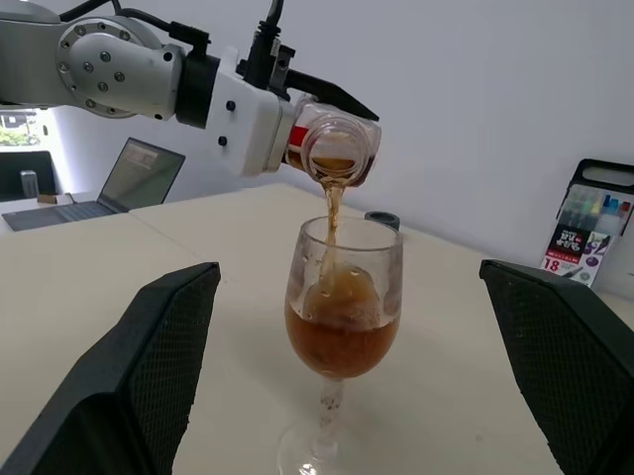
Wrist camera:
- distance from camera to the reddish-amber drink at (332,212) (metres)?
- 0.217 metres
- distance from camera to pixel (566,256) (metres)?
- 0.534 metres
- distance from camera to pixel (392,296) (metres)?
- 0.211 metres
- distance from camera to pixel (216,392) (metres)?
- 0.335 metres
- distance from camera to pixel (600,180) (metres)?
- 0.549 metres
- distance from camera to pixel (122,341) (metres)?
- 0.063 metres
